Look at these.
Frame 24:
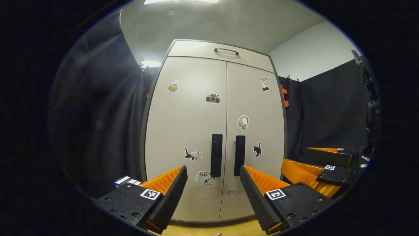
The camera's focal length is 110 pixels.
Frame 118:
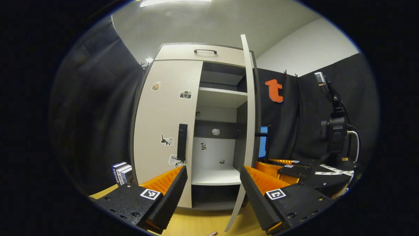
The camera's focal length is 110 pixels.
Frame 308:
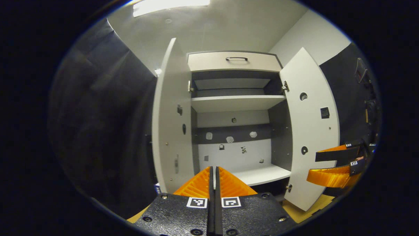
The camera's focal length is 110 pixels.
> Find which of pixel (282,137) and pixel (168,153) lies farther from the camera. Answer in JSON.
{"result": "pixel (282,137)"}
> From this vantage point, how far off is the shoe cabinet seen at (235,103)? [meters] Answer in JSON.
{"result_m": 0.555}
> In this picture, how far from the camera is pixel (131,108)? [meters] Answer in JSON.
{"result_m": 0.712}
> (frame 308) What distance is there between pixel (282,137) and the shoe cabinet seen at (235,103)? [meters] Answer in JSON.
{"result_m": 0.351}
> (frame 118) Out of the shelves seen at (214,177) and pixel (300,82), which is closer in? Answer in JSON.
{"result": "shelves seen at (214,177)"}
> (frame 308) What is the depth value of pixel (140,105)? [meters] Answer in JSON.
{"result_m": 0.834}
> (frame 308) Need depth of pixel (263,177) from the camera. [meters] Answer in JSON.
{"result_m": 0.449}
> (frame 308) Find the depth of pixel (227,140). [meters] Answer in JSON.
{"result_m": 0.725}
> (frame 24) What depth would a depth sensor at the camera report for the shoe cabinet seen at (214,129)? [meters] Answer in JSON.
{"result_m": 0.333}
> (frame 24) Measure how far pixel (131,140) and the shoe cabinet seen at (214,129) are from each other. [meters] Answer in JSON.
{"result_m": 0.839}
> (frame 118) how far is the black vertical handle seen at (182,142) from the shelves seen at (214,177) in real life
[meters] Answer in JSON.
{"result_m": 0.294}
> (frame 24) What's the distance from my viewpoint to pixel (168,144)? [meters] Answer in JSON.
{"result_m": 0.305}
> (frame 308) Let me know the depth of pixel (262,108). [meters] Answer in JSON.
{"result_m": 0.697}
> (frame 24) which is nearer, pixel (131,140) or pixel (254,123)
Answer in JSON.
{"result": "pixel (254,123)"}
